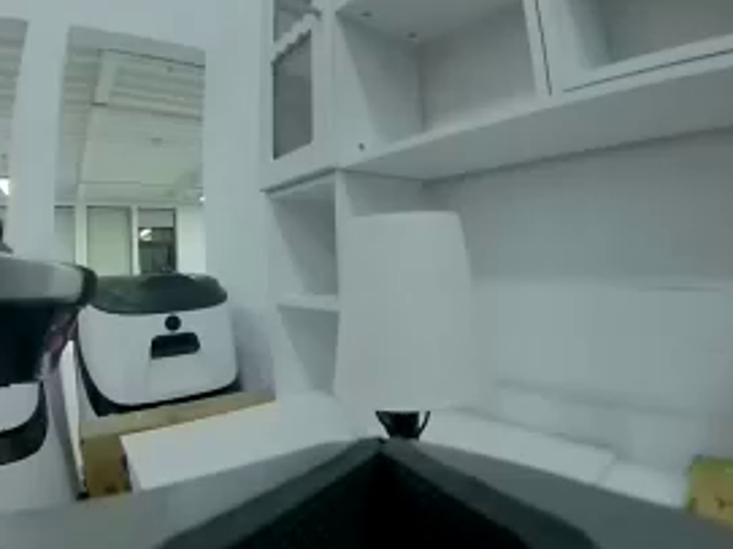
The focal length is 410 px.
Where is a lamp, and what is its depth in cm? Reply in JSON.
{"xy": [404, 317], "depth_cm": 34.8}
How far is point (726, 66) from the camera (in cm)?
30.5
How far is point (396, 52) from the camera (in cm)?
83.2
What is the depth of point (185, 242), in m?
3.38
